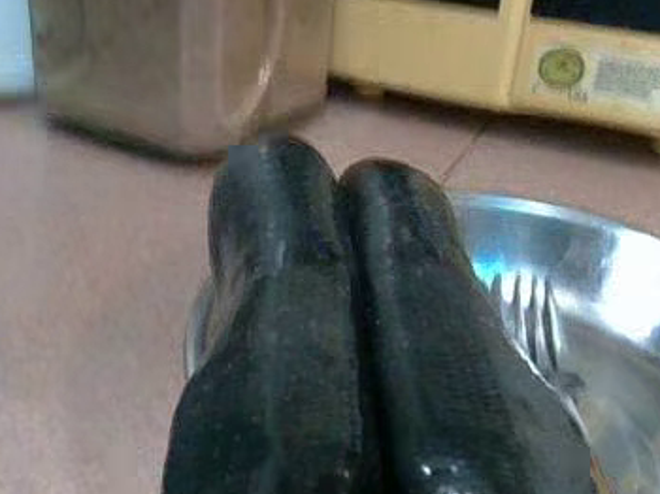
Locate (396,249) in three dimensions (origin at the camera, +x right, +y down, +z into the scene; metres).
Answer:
(0.006, 0.000, 0.074)

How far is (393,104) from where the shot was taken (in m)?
0.41

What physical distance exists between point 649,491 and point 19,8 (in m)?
0.33

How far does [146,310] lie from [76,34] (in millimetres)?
140

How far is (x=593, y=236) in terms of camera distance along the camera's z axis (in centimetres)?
24.5

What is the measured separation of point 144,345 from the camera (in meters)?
0.23

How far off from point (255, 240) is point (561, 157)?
320 millimetres

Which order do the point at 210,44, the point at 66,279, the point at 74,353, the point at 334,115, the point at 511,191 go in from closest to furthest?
the point at 74,353 < the point at 66,279 < the point at 210,44 < the point at 511,191 < the point at 334,115

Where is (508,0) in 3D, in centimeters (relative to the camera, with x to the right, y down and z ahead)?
(8.1, -11.2, 34.2)

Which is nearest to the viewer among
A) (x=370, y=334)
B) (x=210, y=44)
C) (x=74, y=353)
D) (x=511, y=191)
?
(x=370, y=334)

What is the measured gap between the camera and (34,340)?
22.7 cm

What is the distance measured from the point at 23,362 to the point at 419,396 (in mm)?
185

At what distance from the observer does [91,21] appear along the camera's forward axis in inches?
12.10

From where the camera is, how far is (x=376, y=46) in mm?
378

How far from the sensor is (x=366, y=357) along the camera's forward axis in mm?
67

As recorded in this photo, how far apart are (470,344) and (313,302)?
1.4cm

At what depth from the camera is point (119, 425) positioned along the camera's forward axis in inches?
7.96

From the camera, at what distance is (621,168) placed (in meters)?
0.37

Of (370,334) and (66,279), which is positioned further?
(66,279)

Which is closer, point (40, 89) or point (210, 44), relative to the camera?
point (210, 44)

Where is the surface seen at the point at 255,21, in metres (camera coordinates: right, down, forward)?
(-0.031, -0.093, 0.308)

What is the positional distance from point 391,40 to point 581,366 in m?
0.20

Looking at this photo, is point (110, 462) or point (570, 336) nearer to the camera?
point (110, 462)
